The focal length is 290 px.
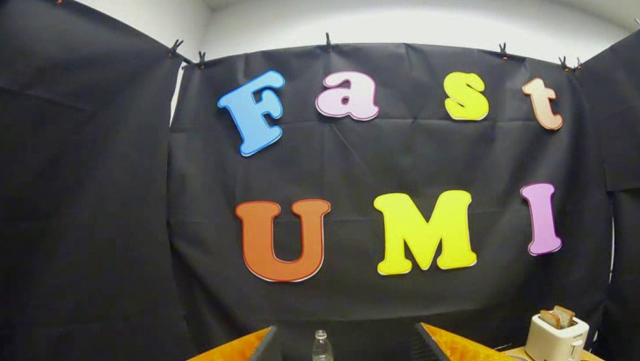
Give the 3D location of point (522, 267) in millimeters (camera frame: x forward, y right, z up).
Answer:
(742, 697, -330)

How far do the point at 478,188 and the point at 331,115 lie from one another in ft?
1.870

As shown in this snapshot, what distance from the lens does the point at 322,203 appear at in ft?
2.840

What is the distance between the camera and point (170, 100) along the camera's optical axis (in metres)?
0.900

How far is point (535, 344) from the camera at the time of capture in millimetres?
523

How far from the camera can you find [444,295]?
2.521 feet

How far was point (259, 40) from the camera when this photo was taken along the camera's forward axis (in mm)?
1258

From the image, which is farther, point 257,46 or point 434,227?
point 257,46

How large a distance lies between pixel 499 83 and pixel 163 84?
50.40 inches

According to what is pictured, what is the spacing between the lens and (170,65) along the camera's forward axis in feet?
2.883

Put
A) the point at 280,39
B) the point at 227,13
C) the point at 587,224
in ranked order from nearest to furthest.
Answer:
the point at 587,224 → the point at 280,39 → the point at 227,13

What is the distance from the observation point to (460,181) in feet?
2.774

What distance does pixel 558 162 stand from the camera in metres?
0.780

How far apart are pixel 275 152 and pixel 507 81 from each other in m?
0.970

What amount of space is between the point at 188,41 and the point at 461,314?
1.944 meters

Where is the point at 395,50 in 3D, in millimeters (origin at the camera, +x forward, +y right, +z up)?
(965, 274, 584)

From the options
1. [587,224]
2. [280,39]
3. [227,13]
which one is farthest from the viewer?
[227,13]

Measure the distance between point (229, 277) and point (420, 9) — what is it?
1.625 metres

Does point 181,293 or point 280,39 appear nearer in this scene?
point 181,293

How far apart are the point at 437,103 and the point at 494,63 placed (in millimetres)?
392

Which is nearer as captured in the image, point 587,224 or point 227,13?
point 587,224

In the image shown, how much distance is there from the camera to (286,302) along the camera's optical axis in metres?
0.795

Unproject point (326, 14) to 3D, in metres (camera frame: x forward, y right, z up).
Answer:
(1.261, 0.002, 1.010)
